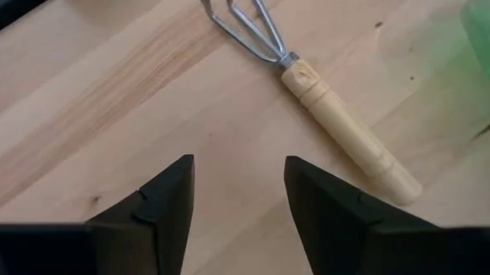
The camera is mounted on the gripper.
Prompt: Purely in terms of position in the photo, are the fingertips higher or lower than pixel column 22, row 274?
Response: higher

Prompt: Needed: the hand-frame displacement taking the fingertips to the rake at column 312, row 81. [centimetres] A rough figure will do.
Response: 4 centimetres to the right, then 2 centimetres up, then 5 centimetres forward

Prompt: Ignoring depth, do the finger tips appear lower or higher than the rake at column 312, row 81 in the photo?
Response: lower

